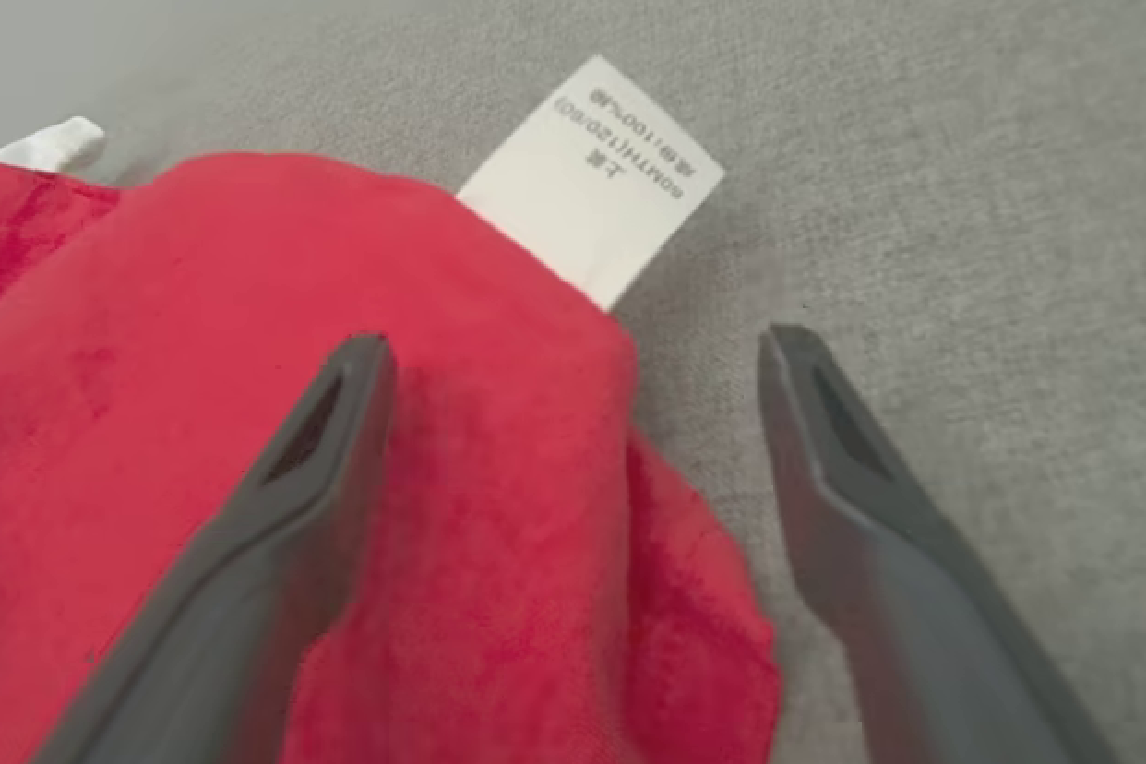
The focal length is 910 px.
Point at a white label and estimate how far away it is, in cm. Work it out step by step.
Location: (595, 179)
Opposite edges: (524, 122), (663, 243)
Size in the image = √((663 − 524)² + (243 − 122)²) = 184 px
Actual size ≈ 2.5 cm
Depth = focal length × actual size / size in the image = 910 × 2.5 / 184 = 12.4 cm
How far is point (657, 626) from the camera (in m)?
0.102
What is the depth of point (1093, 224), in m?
0.109
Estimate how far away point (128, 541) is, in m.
0.124
